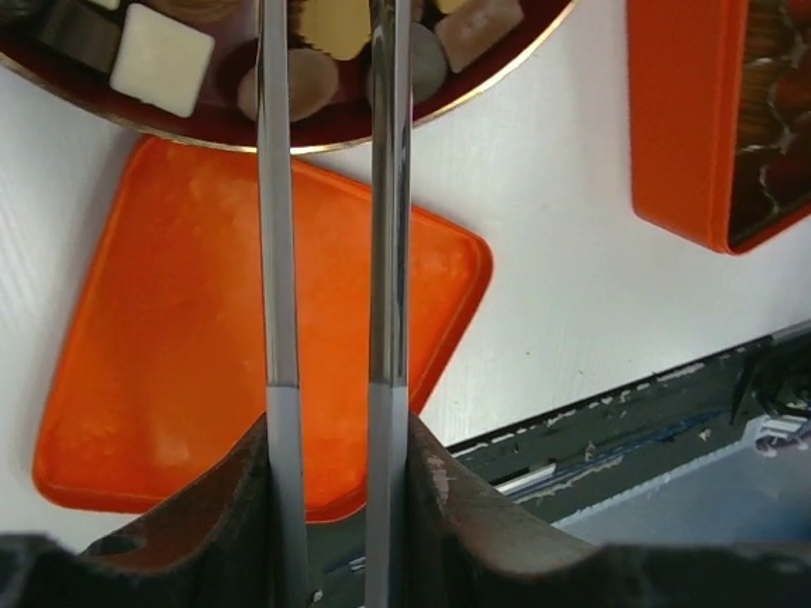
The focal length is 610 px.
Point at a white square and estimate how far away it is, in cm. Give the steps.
Pixel: (165, 49)
Endpoints: (121, 44), (203, 77)
Apparent size = sqrt((203 - 121)^2 + (77 - 44)^2) = 88 px
Physical size: about 2.7 cm
Depth = focal length * physical size / apparent size = 610 * 2.7 / 88 = 18.7 cm
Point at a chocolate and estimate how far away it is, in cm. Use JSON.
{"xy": [463, 42], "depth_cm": 23.6}
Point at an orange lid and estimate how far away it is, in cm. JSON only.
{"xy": [156, 386], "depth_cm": 27.6}
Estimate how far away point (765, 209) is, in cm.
32.1
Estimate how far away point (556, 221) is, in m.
0.330
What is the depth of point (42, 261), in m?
0.232
